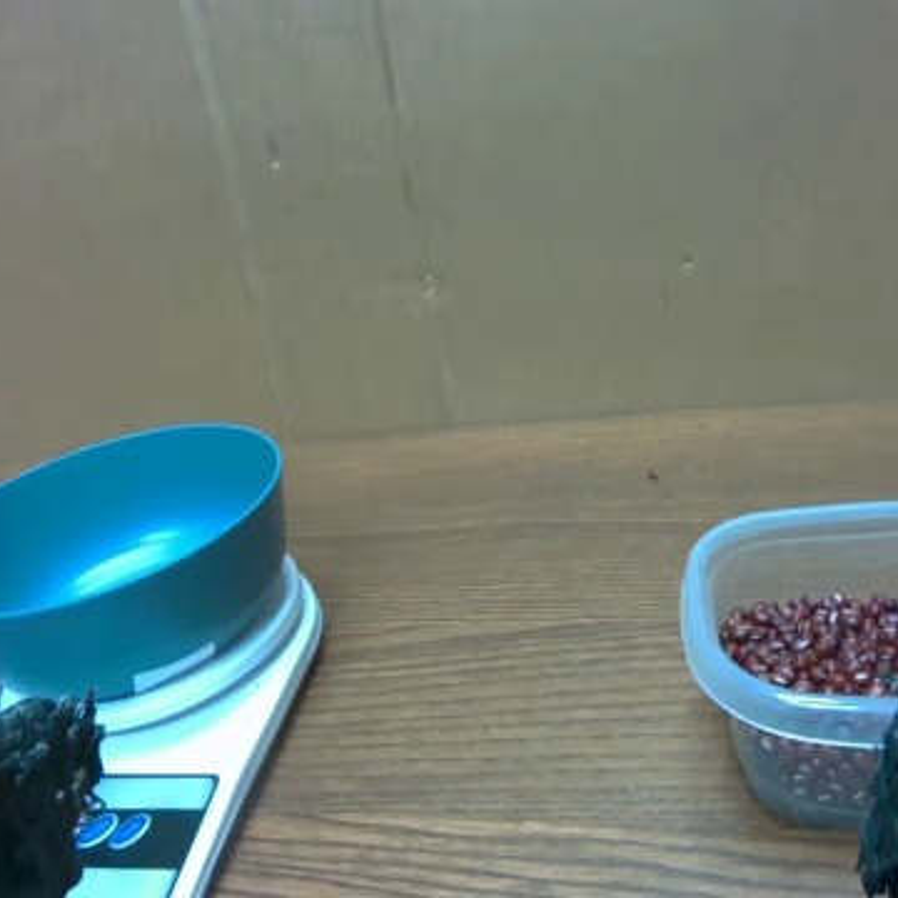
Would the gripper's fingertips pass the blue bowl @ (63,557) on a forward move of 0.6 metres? yep
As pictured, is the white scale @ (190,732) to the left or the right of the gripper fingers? left
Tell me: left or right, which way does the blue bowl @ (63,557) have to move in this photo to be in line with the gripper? right
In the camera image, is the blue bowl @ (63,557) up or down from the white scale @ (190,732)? up
